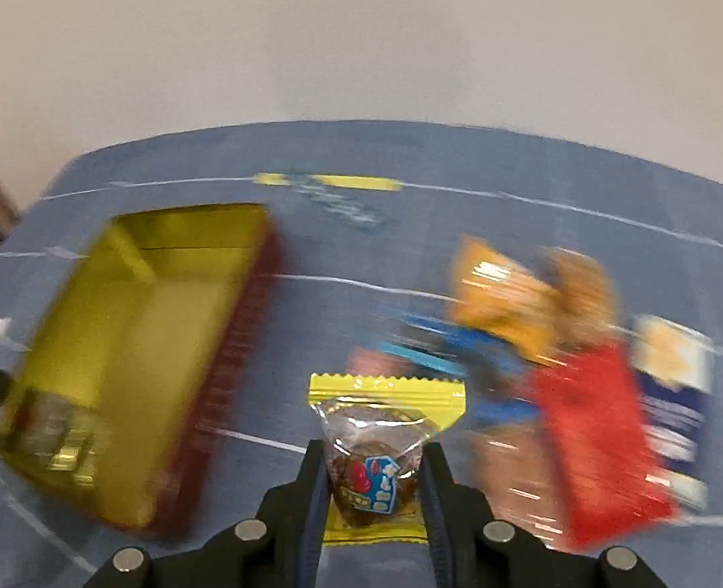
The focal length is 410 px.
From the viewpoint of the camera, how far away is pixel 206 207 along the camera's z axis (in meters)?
0.303

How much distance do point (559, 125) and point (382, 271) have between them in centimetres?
27.4

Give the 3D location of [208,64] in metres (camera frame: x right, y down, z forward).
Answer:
(-0.192, -0.296, 0.436)

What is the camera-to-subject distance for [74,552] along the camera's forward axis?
17.9 cm

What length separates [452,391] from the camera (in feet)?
0.369

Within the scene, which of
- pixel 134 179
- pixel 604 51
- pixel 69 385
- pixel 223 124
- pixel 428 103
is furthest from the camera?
pixel 223 124

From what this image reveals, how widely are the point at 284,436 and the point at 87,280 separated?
0.234m

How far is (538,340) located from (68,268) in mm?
463

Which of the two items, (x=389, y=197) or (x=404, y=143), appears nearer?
(x=389, y=197)

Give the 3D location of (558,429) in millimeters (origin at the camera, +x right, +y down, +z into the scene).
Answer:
(104, 69, 190)

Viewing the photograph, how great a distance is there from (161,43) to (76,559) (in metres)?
0.561

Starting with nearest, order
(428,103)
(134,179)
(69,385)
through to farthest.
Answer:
1. (69,385)
2. (428,103)
3. (134,179)

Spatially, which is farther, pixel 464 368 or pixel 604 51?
pixel 604 51

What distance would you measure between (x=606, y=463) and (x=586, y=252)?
0.575 feet

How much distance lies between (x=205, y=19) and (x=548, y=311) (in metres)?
0.483

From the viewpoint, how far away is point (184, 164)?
1.507 ft

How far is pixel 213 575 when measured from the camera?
0.171ft

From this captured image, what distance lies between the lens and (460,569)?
58 mm

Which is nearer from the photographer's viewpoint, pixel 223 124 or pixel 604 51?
pixel 604 51

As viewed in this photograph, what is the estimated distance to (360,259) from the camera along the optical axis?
1.005ft

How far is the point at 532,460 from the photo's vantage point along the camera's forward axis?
7.09 inches

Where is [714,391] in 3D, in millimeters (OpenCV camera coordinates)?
(238, 56, 194)

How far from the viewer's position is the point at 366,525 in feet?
0.309
